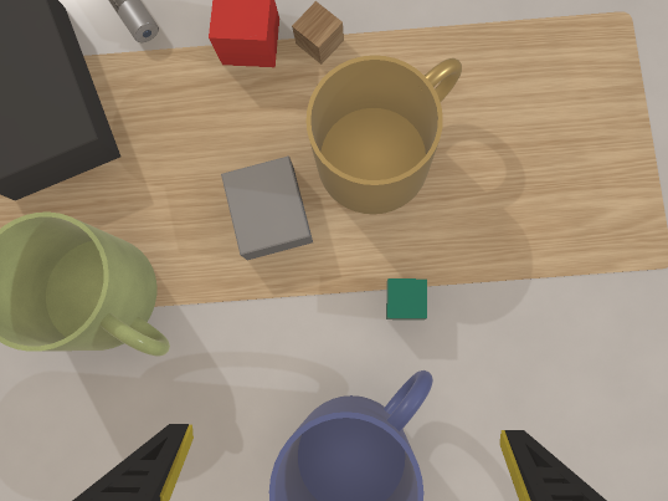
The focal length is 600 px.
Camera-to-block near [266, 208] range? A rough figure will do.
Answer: ~42 centimetres
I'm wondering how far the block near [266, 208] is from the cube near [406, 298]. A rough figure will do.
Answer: ~12 centimetres
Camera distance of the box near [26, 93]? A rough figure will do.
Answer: ~43 centimetres
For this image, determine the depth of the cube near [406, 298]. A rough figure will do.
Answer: ~41 centimetres
